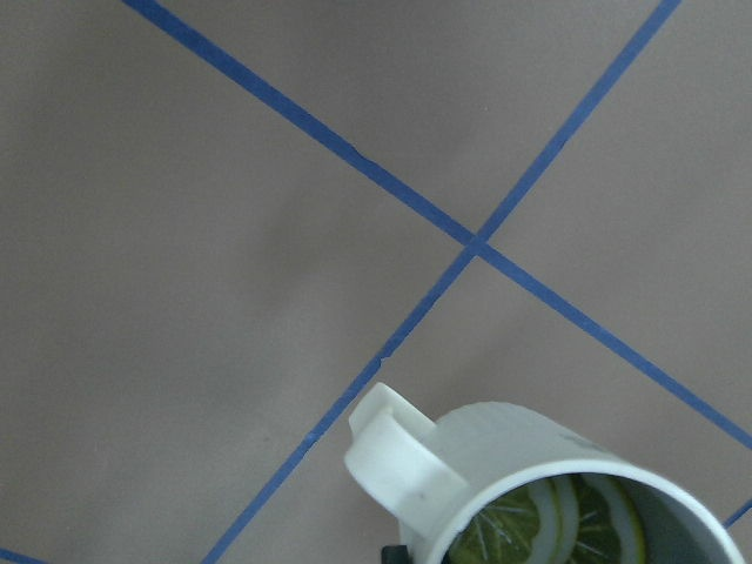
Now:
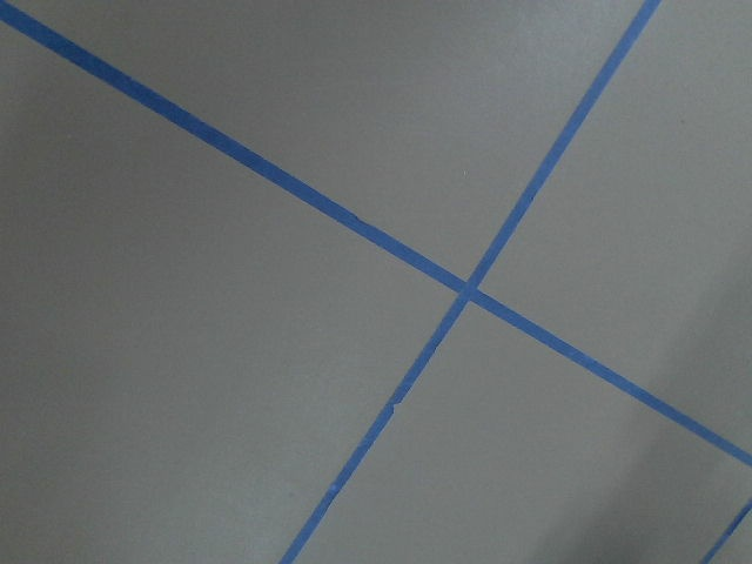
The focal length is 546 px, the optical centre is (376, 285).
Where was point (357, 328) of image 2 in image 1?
[348, 274]
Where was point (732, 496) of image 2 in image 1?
[735, 486]
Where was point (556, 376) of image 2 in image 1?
[563, 346]
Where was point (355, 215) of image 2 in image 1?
[355, 147]
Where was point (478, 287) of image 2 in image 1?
[488, 241]
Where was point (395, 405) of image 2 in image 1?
[383, 359]
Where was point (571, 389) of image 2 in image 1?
[578, 361]
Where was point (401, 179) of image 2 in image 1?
[411, 109]
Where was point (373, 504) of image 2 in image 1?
hidden
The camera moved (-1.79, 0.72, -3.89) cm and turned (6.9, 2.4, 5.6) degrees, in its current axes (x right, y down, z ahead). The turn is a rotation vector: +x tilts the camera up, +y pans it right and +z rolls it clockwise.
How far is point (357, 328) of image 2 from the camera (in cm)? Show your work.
In image 1: (348, 274)
Lens distortion: small
Without the rotation = (348, 274) rotated by (-6.9, -2.4, -5.6) degrees = (327, 344)
Shift in x = 327 - 357 = -30 px
Pixels from centre = 327 - 376 = -49 px
Depth = (focal length × move right - pixels from centre × move ahead) / shift = (546 × (-1.79) - (-49) × (-3.89)) / (-30) = (-977.34 - 190.61) / (-30) = -1167.95 / (-30) = 38.9 cm
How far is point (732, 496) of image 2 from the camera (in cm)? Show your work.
In image 1: (735, 486)
Lens distortion: small
Without the rotation = (735, 486) rotated by (-6.9, -2.4, -5.6) degrees = (741, 521)
Shift in y = 521 - 496 = 25 px
Pixels from centre = 521 - 285 = 236 px
Depth = (focal length × move down - pixels from centre × move ahead) / shift = (546 × 0.72 - 236 × (-3.89)) / 25 = (393.12 - (-918.04)) / 25 = 1311.16 / 25 = 52.4 cm
